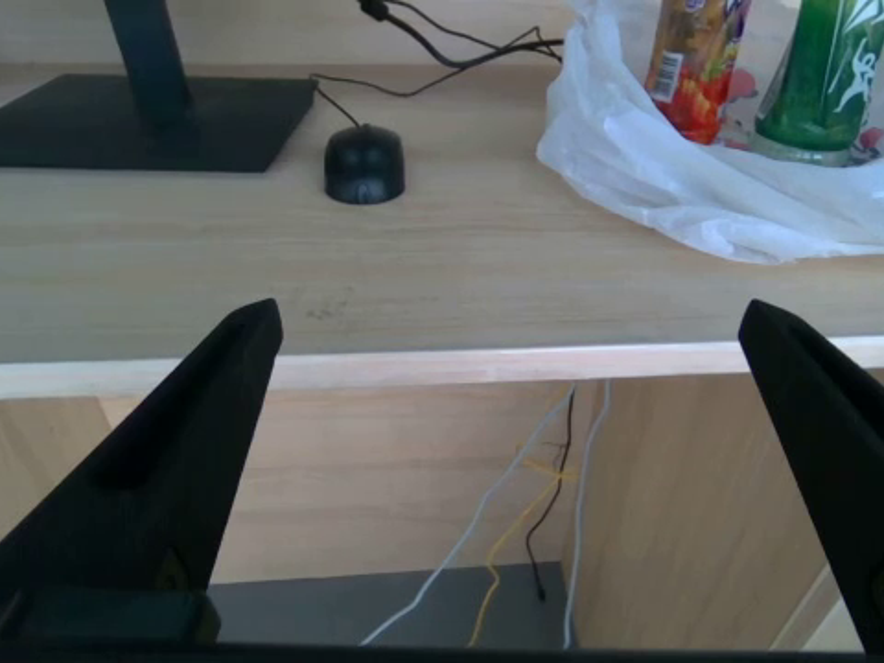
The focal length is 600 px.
If the mouse and the bottle at (813, 113) traded places in a tray, with the mouse moving to where the bottle at (813, 113) is, which way in the image would the mouse move, right or left? -> right
Which direction, right or left as seen by the camera, moves the bottle at (813, 113) horizontally farther from the mouse? -> right
